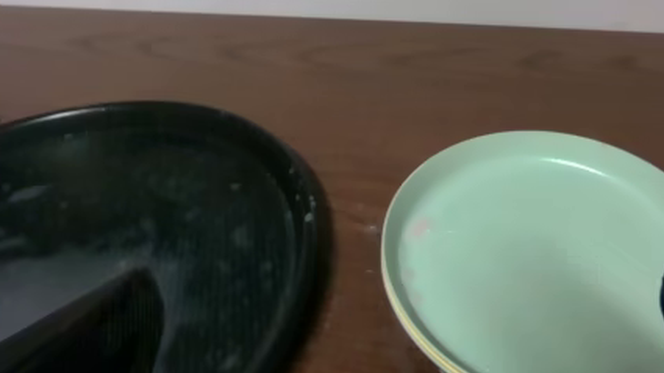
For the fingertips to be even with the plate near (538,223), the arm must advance 189 mm.
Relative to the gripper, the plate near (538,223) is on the right.
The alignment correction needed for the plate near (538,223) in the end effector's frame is 87 mm right and 122 mm down.
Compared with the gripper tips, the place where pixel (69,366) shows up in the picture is lower.
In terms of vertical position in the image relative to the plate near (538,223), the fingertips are further down.
